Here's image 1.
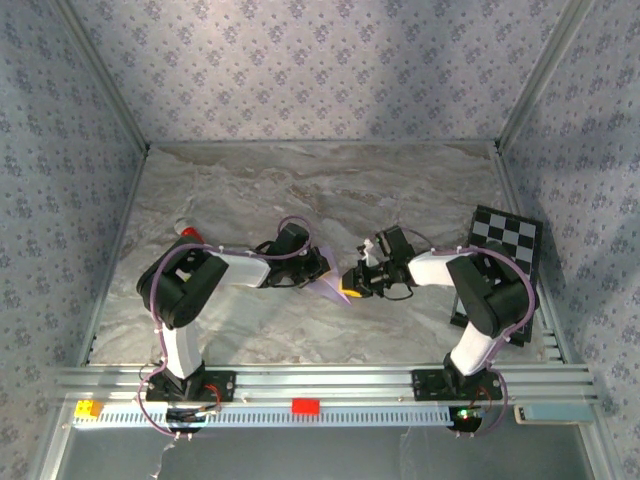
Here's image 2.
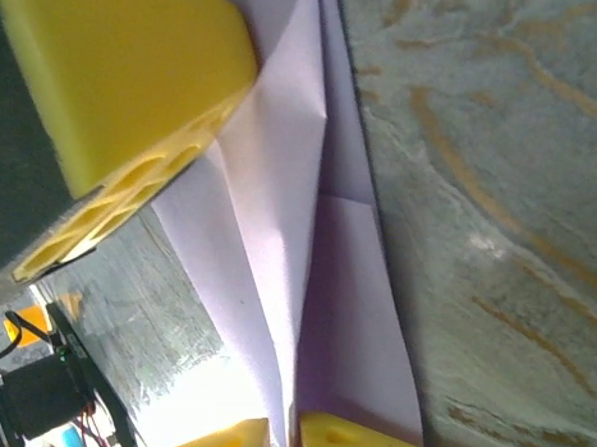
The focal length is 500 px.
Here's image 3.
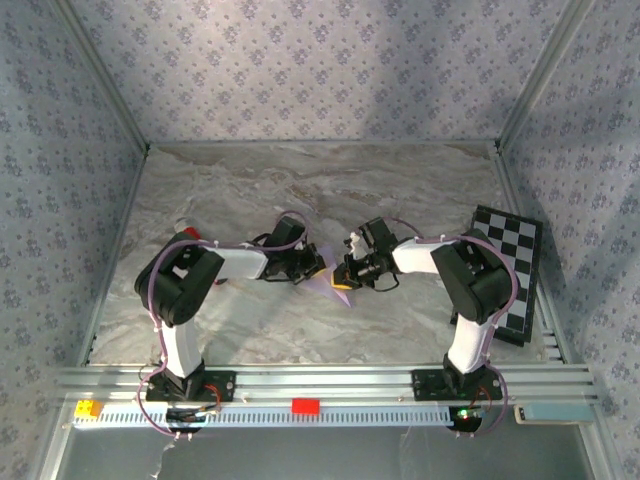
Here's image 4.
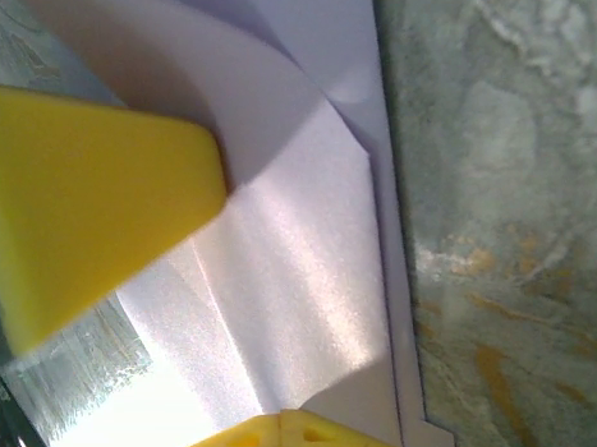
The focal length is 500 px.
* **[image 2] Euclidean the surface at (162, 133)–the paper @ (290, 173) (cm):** 2.4
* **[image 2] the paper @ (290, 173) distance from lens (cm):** 8.9
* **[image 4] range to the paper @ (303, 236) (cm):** 7.4
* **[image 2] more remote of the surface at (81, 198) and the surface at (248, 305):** surface at (248, 305)
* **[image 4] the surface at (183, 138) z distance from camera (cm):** 7.7
